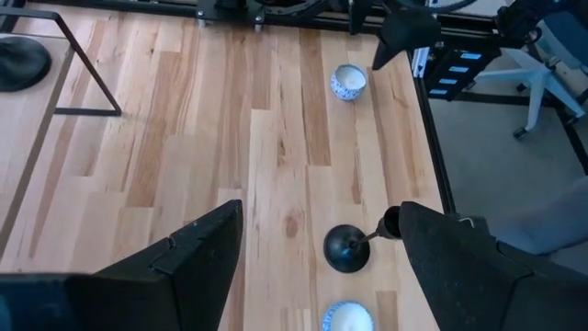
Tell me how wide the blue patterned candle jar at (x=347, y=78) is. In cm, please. 6.3 cm
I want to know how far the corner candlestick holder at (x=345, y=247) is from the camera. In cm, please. 41.8 cm
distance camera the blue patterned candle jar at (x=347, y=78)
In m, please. 0.533 m
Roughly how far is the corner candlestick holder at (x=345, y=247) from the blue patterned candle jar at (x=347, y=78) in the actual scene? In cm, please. 29.7 cm
